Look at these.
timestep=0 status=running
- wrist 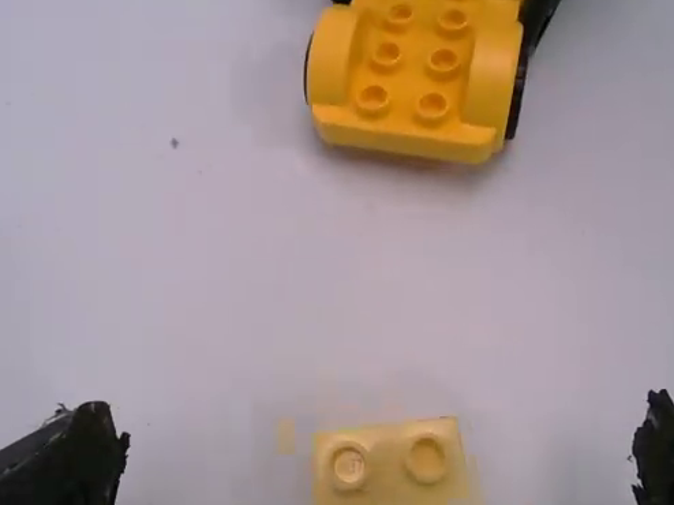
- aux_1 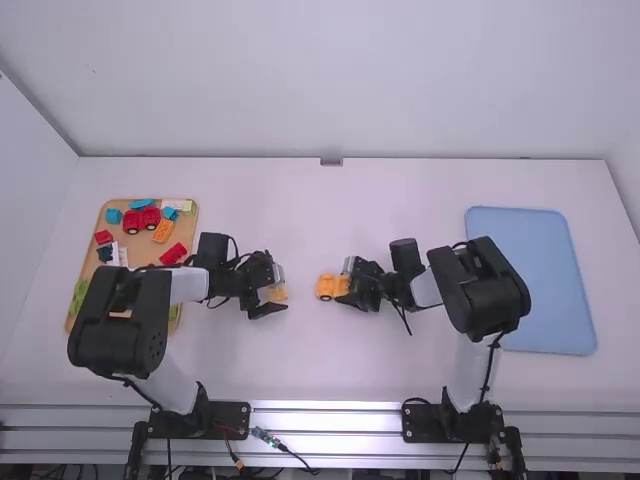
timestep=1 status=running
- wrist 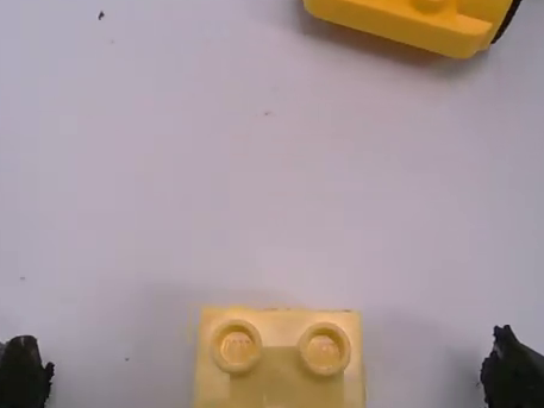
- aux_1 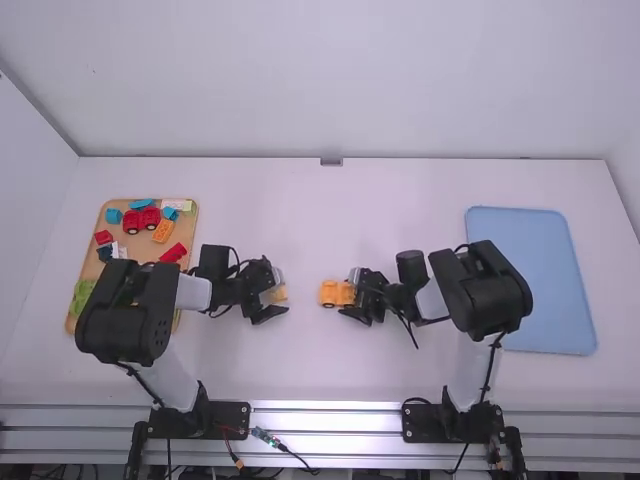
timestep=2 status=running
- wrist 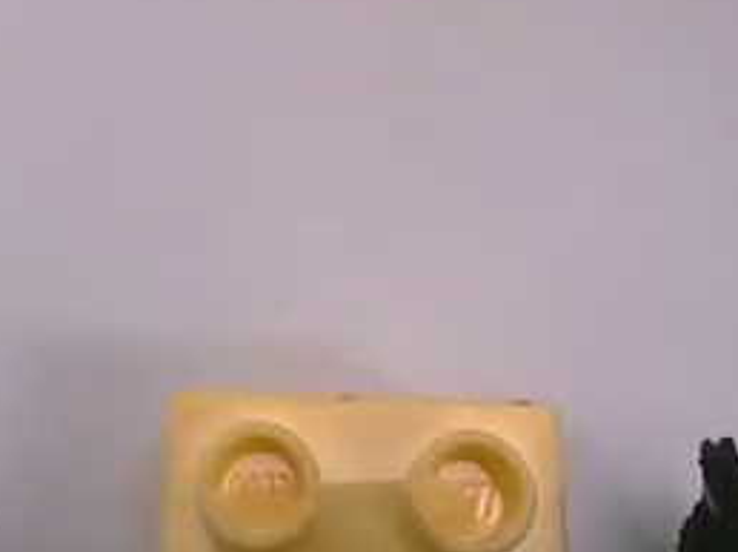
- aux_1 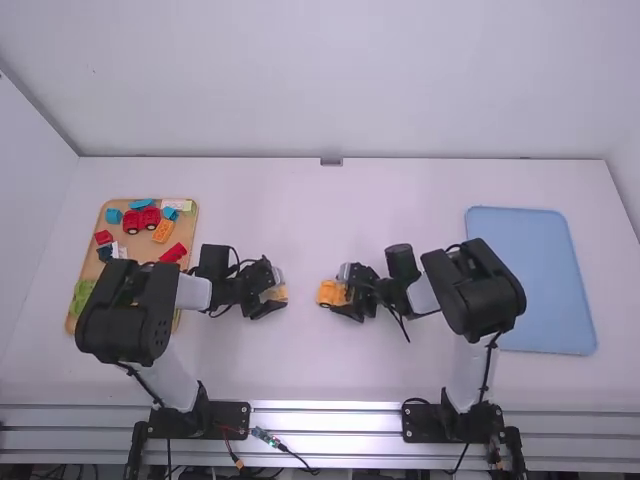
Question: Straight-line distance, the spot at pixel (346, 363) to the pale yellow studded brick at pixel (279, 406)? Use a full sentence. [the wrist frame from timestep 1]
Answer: The straight-line distance between the spot at pixel (346, 363) and the pale yellow studded brick at pixel (279, 406) is 1.5 centimeters.

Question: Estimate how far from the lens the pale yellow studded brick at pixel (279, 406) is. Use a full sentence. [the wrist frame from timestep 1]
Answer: The distance between the lens and the pale yellow studded brick at pixel (279, 406) is 8.6 centimeters.

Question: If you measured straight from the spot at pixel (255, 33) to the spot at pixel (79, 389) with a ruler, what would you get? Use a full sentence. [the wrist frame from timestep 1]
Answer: A string stretched from the spot at pixel (255, 33) to the spot at pixel (79, 389) would measure 11.1 centimeters.

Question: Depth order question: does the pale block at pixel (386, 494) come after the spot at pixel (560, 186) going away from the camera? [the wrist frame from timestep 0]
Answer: no

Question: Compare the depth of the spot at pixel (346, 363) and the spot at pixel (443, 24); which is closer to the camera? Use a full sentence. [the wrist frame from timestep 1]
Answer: When the spot at pixel (346, 363) and the spot at pixel (443, 24) are compared by distance to the camera, the closer is the spot at pixel (346, 363).

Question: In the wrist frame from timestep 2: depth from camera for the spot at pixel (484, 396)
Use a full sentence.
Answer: The range from the camera to the spot at pixel (484, 396) is 11.6 centimeters.

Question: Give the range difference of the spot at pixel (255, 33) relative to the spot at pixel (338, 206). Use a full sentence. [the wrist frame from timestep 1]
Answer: The front-to-back separation from the spot at pixel (338, 206) back to the spot at pixel (255, 33) is 2.2 centimeters.

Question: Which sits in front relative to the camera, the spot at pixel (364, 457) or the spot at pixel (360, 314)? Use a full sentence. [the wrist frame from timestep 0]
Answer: Of the spot at pixel (364, 457) and the spot at pixel (360, 314), the one in front from the camera's view is the spot at pixel (364, 457).

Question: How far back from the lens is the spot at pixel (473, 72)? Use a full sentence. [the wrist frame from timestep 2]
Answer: The range from the camera to the spot at pixel (473, 72) is 12.5 centimeters.

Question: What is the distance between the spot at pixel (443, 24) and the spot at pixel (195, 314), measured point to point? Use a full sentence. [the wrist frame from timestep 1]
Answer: The spot at pixel (443, 24) and the spot at pixel (195, 314) are 9.7 centimeters apart.

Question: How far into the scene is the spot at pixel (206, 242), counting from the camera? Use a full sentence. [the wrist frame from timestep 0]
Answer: The range from the camera to the spot at pixel (206, 242) is 15.9 centimeters.

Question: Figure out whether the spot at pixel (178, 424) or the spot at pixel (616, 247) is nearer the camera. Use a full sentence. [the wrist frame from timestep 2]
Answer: Of the spot at pixel (178, 424) and the spot at pixel (616, 247), the one nearer the lens is the spot at pixel (178, 424).

